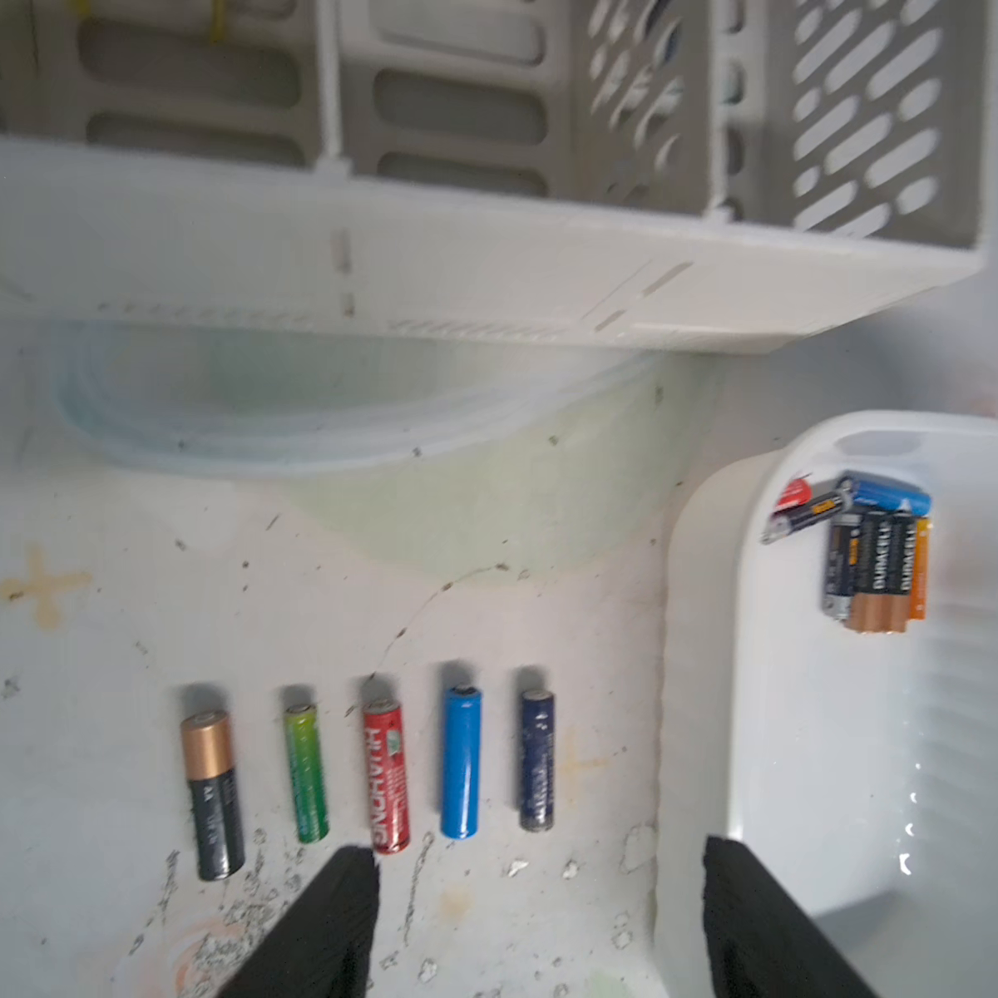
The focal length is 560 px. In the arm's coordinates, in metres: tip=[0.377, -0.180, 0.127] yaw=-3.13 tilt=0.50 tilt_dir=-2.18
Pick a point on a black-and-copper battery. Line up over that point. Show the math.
Black-and-copper battery: pixel (204, 733)
Going straight down, the gripper lands at: (446, 653)
Gap right in the image ~ -0.076 m
Gap up in the image ~ -0.014 m
Image right, in the arm's axes = (cos(yaw), sin(yaw)) = (cos(-3.13), sin(-3.13)) = (-1.000, -0.012)
Image up, in the arm's axes = (-sin(yaw), cos(yaw)) = (0.012, -1.000)
Move = gap right * image right + gap up * image up = -0.076 * (-1.000, -0.012) + (-0.014) * (0.012, -1.000) = (0.076, 0.015) m
Target = tip + move = (0.377, -0.180) + (0.076, 0.015) = (0.453, -0.165) m
Distance to move = sqrt(0.076**2 + 0.015**2) = 0.077 m
Lined up before moving (within 0.02 m)? 0.077 >= 0.02, so no
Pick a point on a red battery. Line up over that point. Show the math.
Red battery: pixel (382, 715)
Going straight down, the gripper lands at: (446, 653)
Gap right in the image ~ -0.023 m
Gap up in the image ~ -0.015 m
Image right, in the arm's axes = (cos(yaw), sin(yaw)) = (cos(-3.13), sin(-3.13)) = (-1.000, -0.012)
Image up, in the arm's axes = (-sin(yaw), cos(yaw)) = (0.012, -1.000)
Move = gap right * image right + gap up * image up = -0.023 * (-1.000, -0.012) + (-0.015) * (0.012, -1.000) = (0.023, 0.015) m
Target = tip + move = (0.377, -0.180) + (0.023, 0.015) = (0.400, -0.165) m
Distance to move = sqrt(0.023**2 + 0.015**2) = 0.027 m
Lined up before moving (within 0.02 m)? 0.027 >= 0.02, so no
